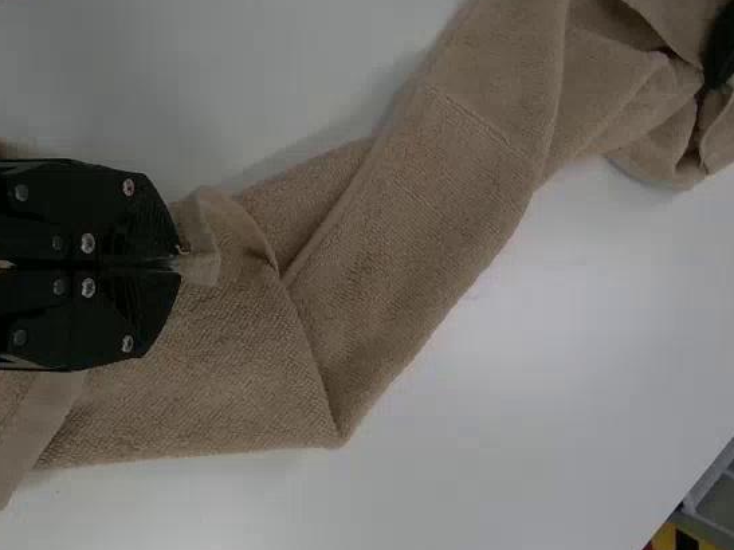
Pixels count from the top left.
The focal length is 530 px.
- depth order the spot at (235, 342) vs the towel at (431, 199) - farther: the towel at (431, 199)
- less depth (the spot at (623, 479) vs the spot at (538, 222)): the spot at (538, 222)
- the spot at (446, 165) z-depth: 29.8 cm
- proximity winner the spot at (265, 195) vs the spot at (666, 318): the spot at (265, 195)
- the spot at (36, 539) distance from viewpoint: 24.3 cm
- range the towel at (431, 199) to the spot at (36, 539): 25.8 cm
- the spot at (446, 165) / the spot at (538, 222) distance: 10.3 cm
